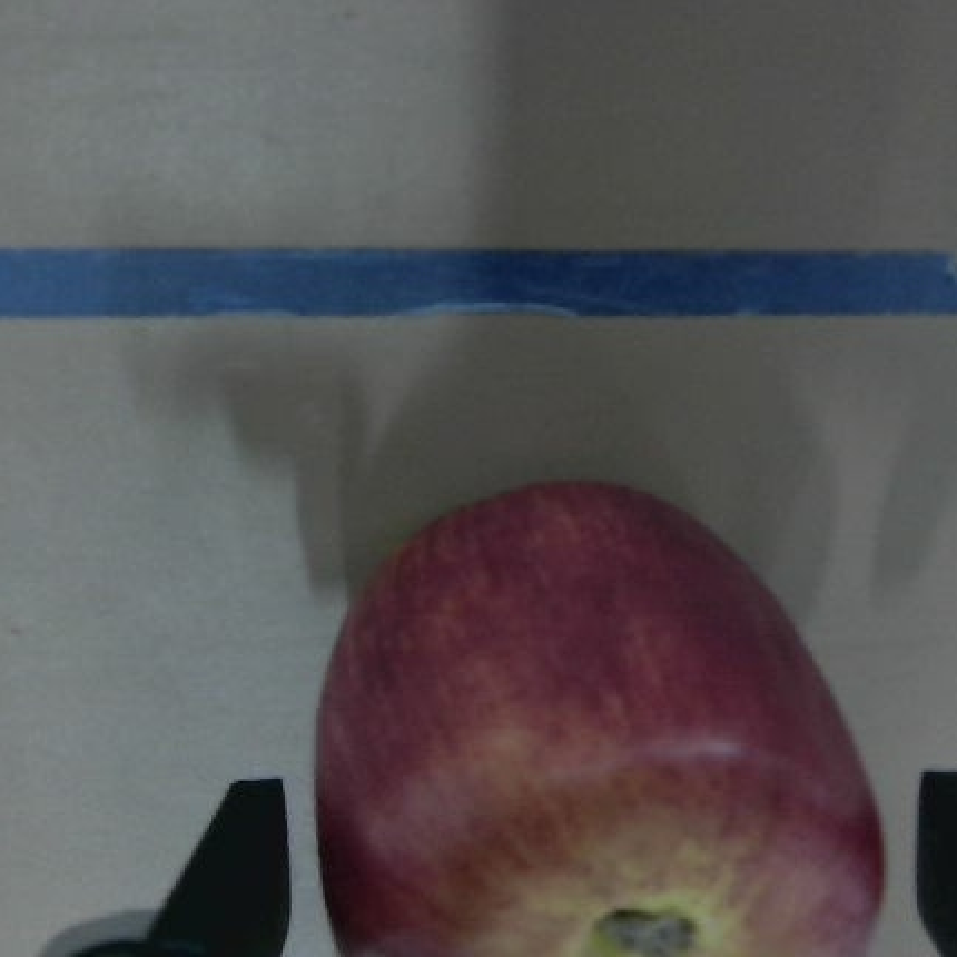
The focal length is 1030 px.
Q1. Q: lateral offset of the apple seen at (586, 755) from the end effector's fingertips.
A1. left: 0.4 centimeters

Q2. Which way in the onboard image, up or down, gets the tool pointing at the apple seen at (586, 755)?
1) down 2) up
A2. 2) up

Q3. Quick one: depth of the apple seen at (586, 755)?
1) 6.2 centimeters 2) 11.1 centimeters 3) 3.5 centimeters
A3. 2) 11.1 centimeters

